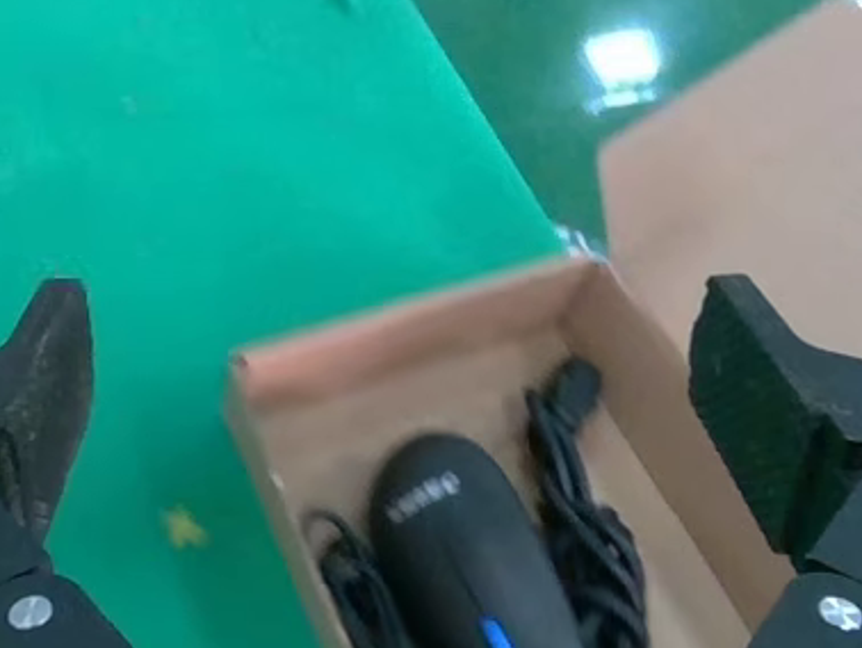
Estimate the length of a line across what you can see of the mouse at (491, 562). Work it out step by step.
Actual span ≈ 6.2 cm
Edges: (399, 605), (542, 539)
Span in pixels = √((542 - 399)² + (605 - 539)²) = 157 px
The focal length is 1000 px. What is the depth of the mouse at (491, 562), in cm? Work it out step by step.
Distance = focal length × actual span / span in pixels = 1000 × 6.2 / 157 = 39.5 cm
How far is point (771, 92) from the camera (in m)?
0.478
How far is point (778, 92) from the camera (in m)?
0.477
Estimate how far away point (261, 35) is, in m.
0.614
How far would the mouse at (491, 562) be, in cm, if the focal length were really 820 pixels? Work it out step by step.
Distance = focal length × actual span / span in pixels = 820 × 6.2 / 157 = 32.4 cm
